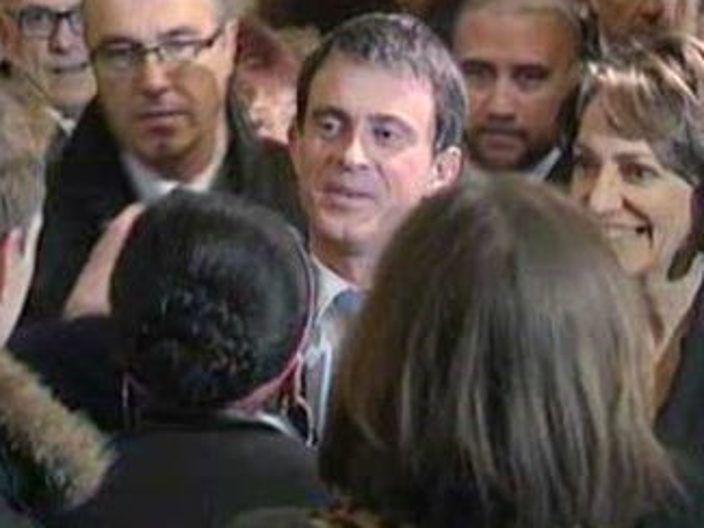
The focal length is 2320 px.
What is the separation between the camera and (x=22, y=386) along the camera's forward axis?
6.57 feet

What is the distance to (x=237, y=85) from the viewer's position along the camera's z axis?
3503 millimetres

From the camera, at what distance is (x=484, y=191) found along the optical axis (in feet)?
5.64

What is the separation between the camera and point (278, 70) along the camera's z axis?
12.0ft

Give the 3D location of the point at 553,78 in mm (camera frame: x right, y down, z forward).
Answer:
(282, -260, 3266)

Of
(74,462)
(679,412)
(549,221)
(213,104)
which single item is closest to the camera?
(549,221)

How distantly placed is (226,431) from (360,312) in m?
0.38

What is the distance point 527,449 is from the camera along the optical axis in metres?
1.62

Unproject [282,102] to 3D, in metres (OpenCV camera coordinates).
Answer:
(-0.11, -0.25, 3.60)

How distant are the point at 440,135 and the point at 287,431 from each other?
82 cm

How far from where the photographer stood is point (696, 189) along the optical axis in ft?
8.86

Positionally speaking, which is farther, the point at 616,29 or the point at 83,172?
the point at 616,29

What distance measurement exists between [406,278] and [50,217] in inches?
58.7

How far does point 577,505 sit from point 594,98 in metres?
1.21

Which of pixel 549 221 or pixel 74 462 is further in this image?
pixel 74 462

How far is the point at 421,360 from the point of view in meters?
1.65

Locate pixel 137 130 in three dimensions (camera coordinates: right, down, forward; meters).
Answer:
(-0.29, -0.18, 3.13)

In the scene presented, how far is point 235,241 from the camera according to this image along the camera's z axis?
2129 mm

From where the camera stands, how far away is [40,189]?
229 centimetres

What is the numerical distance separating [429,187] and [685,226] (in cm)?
34

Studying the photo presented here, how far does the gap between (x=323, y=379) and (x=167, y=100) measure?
62cm

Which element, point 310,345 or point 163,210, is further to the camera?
point 310,345

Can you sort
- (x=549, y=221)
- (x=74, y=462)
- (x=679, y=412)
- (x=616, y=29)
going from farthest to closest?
(x=616, y=29)
(x=679, y=412)
(x=74, y=462)
(x=549, y=221)
